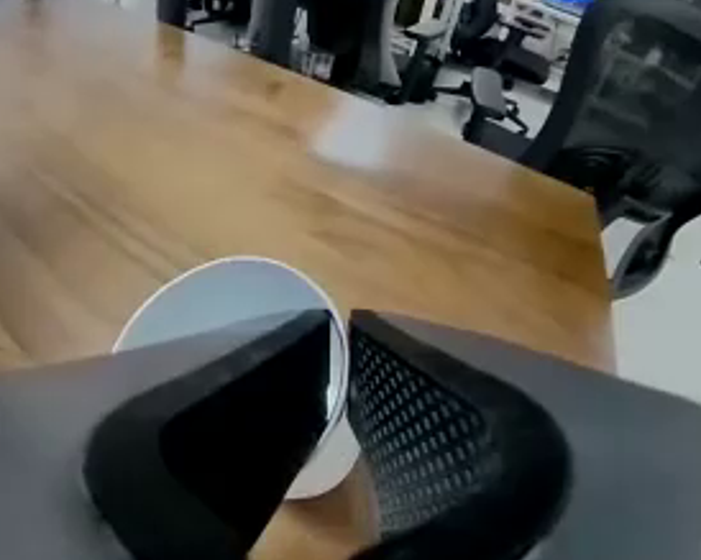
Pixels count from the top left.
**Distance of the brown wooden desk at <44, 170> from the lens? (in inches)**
10 in from the camera.

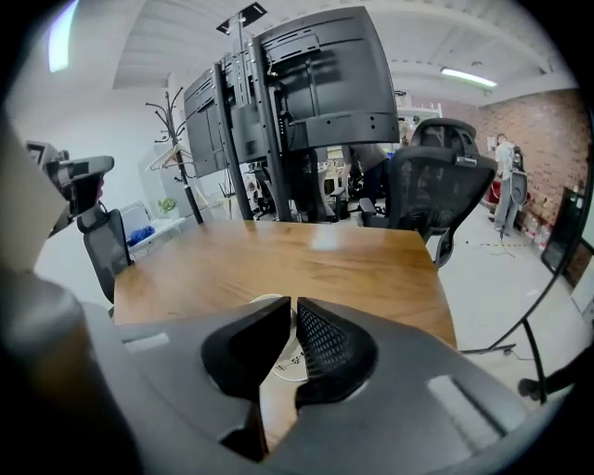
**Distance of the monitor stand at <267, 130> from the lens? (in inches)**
16 in from the camera.

